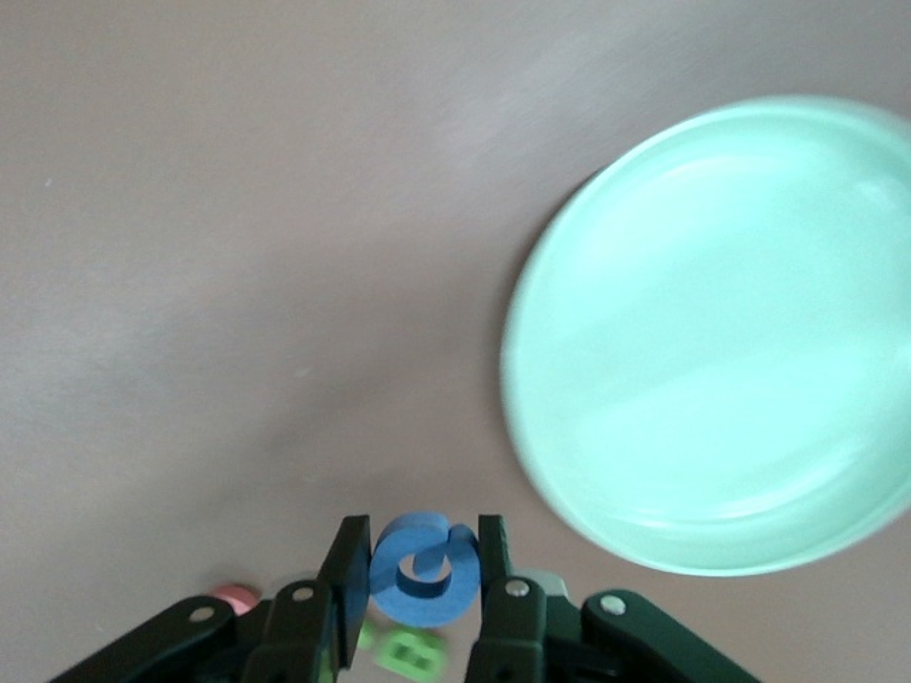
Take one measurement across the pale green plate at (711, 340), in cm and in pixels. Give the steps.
Physical size ≈ 19.6 cm
Opposite edges: (706, 113), (706, 575)
Apparent size = 575 - 113 = 462 px
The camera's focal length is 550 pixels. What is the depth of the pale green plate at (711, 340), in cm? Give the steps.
Depth = focal length * physical size / apparent size = 550 * 19.6 / 462 = 23.3 cm
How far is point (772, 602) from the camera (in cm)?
28.0
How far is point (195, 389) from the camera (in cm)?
24.9
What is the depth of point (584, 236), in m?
0.226
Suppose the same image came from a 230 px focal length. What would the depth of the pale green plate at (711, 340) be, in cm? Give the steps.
Depth = focal length * physical size / apparent size = 230 * 19.6 / 462 = 9.8 cm
